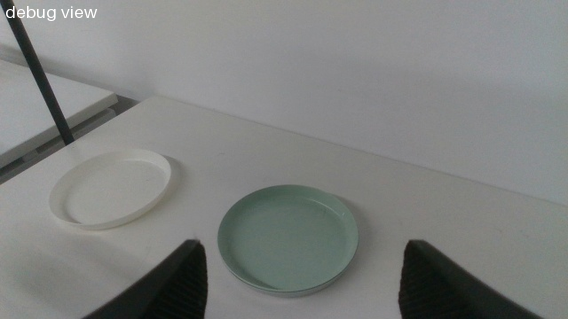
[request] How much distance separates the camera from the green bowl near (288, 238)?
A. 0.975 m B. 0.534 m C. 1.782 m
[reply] B.
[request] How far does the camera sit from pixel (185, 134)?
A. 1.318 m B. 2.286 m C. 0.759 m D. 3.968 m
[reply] C.
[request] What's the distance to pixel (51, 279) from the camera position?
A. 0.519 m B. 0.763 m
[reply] A.
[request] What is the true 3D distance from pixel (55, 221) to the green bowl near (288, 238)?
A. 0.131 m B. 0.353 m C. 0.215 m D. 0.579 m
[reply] B.
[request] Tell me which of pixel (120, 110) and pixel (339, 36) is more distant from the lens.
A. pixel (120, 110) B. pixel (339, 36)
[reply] A.
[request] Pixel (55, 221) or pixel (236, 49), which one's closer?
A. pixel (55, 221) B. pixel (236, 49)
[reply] A.
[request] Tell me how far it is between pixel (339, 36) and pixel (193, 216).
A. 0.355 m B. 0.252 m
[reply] A.
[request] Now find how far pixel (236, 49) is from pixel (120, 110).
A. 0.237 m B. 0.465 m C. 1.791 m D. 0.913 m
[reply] B.
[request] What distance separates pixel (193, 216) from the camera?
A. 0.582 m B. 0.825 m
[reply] A.
